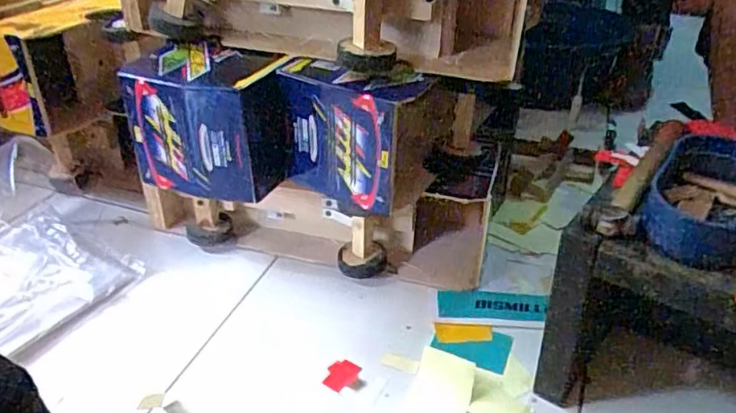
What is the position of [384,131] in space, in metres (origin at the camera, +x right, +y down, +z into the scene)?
(0.016, -0.075, 0.589)

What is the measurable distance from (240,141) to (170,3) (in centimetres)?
18.9

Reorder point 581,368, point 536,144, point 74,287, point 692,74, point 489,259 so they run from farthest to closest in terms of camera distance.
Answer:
point 692,74, point 536,144, point 489,259, point 74,287, point 581,368

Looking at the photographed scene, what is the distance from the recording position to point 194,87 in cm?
58.8

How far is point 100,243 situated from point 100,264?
43 millimetres

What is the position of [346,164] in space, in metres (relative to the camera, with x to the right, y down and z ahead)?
(-0.023, -0.045, 0.633)

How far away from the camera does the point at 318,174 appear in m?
0.662

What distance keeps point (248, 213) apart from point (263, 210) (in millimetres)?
23

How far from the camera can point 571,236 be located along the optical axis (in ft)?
1.656

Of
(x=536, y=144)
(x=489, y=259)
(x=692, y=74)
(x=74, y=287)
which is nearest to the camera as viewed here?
(x=74, y=287)

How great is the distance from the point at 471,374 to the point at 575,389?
0.330ft

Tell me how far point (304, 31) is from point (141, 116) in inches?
7.92

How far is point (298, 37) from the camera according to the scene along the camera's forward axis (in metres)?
0.669

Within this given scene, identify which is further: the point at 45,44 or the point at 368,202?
the point at 45,44

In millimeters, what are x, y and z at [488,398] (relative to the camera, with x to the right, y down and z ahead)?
(122, 194, 596)

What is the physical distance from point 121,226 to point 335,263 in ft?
1.043

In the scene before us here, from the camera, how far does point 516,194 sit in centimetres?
91.5

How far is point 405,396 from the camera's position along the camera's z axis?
23.75 inches

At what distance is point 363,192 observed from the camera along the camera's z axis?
63.2 centimetres

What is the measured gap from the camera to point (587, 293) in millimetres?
509

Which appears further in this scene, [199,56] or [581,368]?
[199,56]

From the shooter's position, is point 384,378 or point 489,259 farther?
point 489,259

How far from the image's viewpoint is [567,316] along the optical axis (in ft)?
1.741
